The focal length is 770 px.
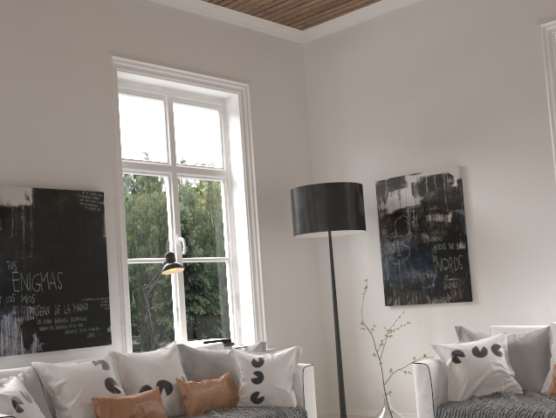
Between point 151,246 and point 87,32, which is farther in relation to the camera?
point 151,246

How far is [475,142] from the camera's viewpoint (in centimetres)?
514

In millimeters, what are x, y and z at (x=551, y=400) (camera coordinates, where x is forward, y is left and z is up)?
(3692, -1310, -915)

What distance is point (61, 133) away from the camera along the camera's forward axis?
4518 millimetres

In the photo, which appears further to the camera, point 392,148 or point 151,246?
point 392,148

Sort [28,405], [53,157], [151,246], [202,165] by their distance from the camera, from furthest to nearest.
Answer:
[202,165], [151,246], [53,157], [28,405]

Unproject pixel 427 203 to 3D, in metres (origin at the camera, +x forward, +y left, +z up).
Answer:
(5.34, -1.03, 0.04)

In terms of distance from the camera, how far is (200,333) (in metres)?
5.34

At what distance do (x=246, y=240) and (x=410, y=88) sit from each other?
1581 mm

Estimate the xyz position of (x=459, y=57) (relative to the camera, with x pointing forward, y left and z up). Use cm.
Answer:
(525, -122, 102)

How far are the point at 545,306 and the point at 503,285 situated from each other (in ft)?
0.99

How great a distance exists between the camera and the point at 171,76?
522cm

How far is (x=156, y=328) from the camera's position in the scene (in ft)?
16.7

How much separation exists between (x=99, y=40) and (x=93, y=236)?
1.22 m

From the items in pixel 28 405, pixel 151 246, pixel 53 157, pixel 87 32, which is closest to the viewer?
pixel 28 405

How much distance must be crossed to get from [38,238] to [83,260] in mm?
303

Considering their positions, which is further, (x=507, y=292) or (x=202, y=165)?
(x=202, y=165)

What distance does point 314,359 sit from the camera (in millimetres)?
5855

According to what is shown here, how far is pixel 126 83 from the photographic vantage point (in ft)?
16.9

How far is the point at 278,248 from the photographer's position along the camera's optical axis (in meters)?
5.72

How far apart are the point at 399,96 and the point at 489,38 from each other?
758 mm

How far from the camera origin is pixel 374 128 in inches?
225

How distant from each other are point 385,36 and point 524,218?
171 cm
